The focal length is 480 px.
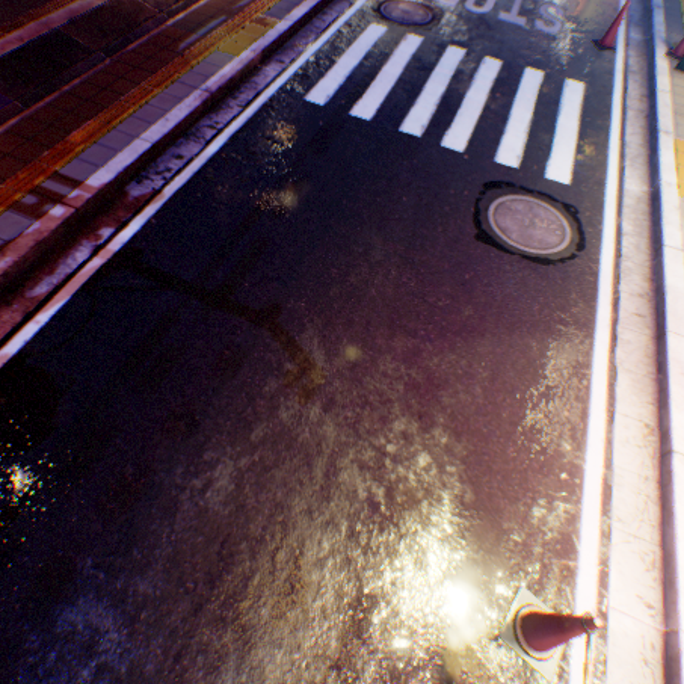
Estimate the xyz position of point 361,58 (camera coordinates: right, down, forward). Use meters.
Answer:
(0.34, -4.97, 7.93)

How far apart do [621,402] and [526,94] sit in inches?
223

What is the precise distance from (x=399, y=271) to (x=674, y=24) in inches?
384

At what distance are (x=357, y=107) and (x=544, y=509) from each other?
19.4 feet

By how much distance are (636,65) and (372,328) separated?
27.7 feet

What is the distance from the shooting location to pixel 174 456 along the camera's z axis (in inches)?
159

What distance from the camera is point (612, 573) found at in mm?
4023

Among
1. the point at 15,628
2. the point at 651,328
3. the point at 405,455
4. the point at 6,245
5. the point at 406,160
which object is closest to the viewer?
the point at 15,628

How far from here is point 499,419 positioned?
4.60 meters

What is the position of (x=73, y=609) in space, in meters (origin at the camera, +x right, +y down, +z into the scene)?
(-1.82, 1.78, 3.43)

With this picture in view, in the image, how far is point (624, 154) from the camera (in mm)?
7204

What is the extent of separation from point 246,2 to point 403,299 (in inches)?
273

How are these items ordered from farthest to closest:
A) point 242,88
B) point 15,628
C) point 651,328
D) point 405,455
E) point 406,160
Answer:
point 242,88
point 406,160
point 651,328
point 405,455
point 15,628

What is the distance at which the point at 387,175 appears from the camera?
6.28 metres

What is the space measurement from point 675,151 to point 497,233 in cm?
352

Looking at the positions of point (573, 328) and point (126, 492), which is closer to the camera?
point (126, 492)

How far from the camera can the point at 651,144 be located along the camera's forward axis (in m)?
7.35

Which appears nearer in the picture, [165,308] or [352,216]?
[165,308]

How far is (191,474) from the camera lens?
398 centimetres

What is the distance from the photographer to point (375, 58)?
7.98 m

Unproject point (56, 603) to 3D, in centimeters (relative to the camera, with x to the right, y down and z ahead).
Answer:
(-194, 174, 343)

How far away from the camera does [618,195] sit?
21.8ft

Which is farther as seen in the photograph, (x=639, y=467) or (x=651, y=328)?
(x=651, y=328)
